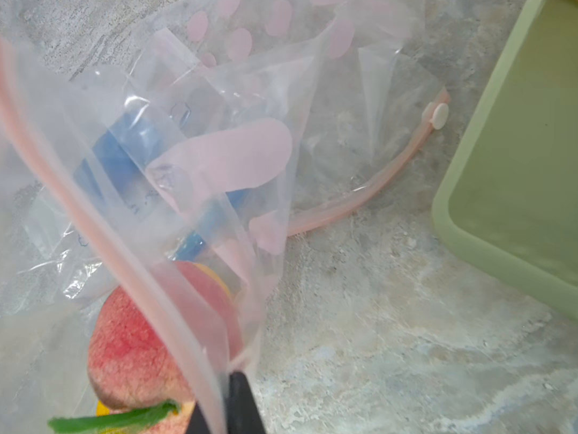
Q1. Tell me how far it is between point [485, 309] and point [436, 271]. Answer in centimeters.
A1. 3.2 centimeters or so.

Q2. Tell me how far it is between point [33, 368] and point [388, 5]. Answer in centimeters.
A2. 42.0 centimeters or so.

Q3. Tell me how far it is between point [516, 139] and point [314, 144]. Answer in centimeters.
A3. 12.7 centimeters or so.

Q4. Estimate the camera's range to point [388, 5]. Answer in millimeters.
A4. Roughly 278 millimeters.

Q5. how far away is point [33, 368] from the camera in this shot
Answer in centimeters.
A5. The camera is 31.0 centimeters from point [33, 368].

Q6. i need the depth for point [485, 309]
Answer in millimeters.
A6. About 249 millimeters from the camera.

